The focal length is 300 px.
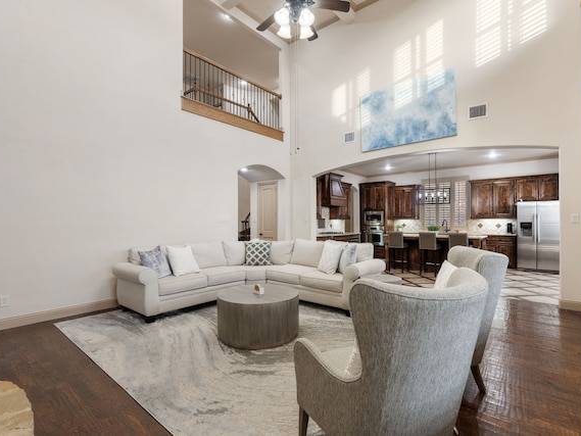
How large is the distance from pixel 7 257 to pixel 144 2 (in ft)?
13.6

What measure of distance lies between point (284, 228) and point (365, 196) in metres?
3.62

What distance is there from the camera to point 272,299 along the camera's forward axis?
9.98 ft

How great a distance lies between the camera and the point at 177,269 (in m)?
4.21

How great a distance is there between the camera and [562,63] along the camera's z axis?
161 inches

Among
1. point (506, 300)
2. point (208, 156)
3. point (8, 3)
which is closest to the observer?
point (8, 3)

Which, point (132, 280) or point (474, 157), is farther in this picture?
point (474, 157)

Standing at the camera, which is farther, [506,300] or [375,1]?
[375,1]

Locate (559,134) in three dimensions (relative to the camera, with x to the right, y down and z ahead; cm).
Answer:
(375, -117, 413)

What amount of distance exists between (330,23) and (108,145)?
543cm

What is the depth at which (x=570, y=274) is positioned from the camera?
4023mm

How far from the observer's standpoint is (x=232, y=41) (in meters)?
7.48

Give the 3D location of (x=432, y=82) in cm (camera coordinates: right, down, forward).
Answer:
(248, -237, 519)

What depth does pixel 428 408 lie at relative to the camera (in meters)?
1.16

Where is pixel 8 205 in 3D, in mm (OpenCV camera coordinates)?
(-3234, -141, 3538)

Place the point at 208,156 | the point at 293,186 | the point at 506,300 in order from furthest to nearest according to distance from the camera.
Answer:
the point at 293,186 → the point at 208,156 → the point at 506,300

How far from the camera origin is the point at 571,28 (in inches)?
159

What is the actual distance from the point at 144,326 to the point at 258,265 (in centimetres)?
197

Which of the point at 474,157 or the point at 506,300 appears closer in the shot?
the point at 506,300

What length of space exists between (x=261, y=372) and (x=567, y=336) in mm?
3201

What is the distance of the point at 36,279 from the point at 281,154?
5.00 m

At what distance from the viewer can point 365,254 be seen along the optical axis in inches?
172

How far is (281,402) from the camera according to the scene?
2008mm
